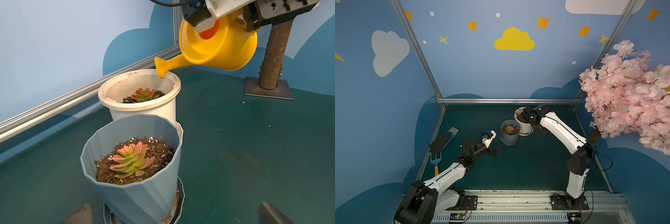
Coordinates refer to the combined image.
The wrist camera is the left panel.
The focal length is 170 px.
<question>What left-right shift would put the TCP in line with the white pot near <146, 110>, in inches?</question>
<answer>2.0 inches left</answer>
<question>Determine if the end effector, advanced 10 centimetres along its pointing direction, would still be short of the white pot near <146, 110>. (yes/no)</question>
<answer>yes</answer>
